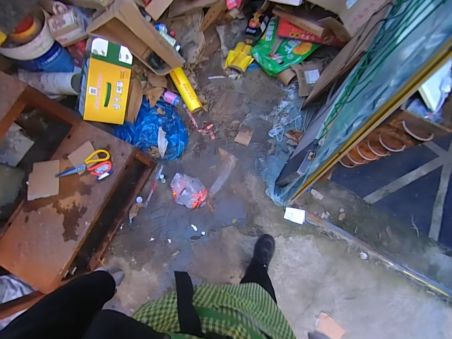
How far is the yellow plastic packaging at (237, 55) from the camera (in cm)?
145.0
